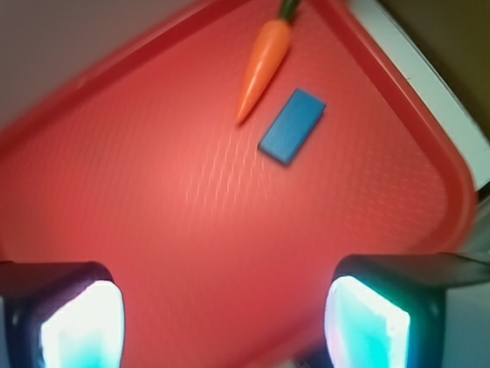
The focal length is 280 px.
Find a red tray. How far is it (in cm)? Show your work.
Position in the image: (169, 254)
Endpoints: (116, 52), (311, 344)
Size in the image = sqrt((311 - 116)^2 + (344 - 52)^2) = 351 px
True size: about 30.9 cm
Distance = focal length * true size / size in the image = 280 * 30.9 / 351 = 24.6 cm
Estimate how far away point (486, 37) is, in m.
0.189
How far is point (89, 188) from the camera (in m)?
0.262
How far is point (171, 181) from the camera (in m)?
0.255
